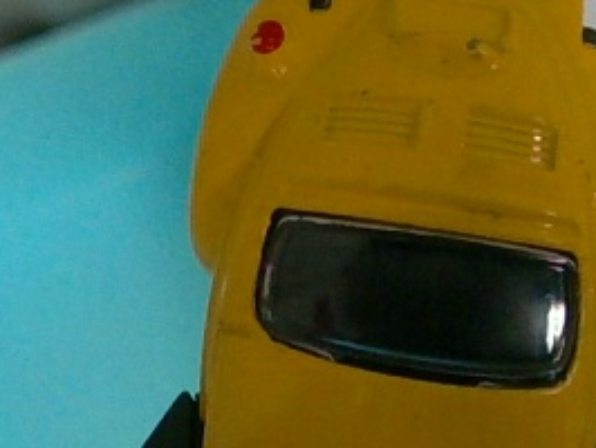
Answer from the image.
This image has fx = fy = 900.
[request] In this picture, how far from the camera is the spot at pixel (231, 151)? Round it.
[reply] Approximately 3 in.
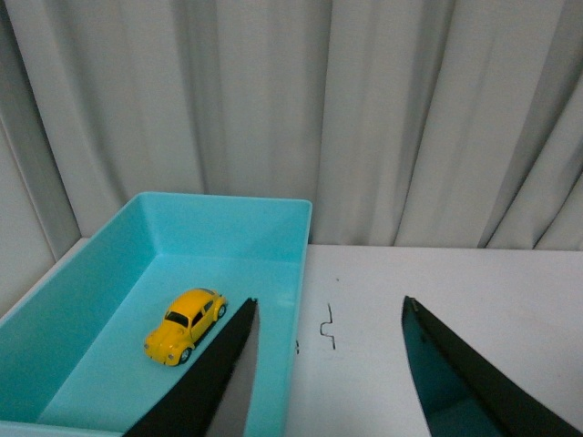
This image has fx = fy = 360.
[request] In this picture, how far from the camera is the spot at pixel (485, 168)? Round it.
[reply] Approximately 19 in.
